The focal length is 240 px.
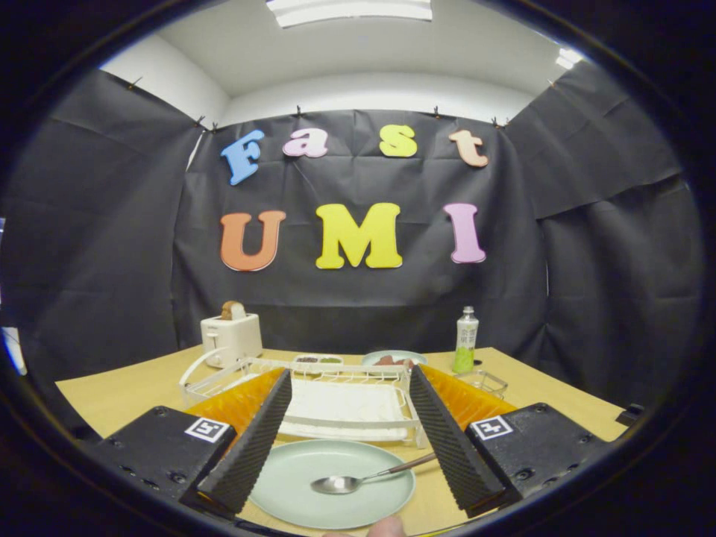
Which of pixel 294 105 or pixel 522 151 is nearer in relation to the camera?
pixel 522 151

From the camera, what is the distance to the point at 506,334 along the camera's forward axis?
90.1 centimetres

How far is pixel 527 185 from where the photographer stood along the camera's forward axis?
3.156 ft

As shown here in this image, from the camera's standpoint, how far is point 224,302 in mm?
915

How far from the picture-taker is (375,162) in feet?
3.427

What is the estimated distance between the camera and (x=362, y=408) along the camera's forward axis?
390mm

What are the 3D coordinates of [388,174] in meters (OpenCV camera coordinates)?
(0.146, -0.501, 1.039)

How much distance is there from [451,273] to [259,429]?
3.255 feet

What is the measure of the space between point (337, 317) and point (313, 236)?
1.301 feet

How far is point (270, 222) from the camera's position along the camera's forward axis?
98.0 cm

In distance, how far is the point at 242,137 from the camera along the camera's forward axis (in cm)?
99.4

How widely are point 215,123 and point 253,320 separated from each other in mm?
1374

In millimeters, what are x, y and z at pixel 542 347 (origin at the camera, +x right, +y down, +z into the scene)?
(910, 436, 845)

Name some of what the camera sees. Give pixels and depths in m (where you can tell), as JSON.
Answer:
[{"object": "bottle", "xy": [465, 339], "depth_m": 0.587}, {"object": "spoon", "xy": [362, 477]}, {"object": "shallow tray", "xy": [318, 359]}, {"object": "white toaster", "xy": [230, 338], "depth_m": 0.573}, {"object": "pale green plate", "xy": [300, 477]}, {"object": "small dish", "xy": [396, 356], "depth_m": 0.757}]

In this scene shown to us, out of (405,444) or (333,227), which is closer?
(405,444)

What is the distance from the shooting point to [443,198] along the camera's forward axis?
1021 millimetres

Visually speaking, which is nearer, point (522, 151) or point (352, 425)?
point (352, 425)

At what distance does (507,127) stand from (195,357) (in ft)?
6.638
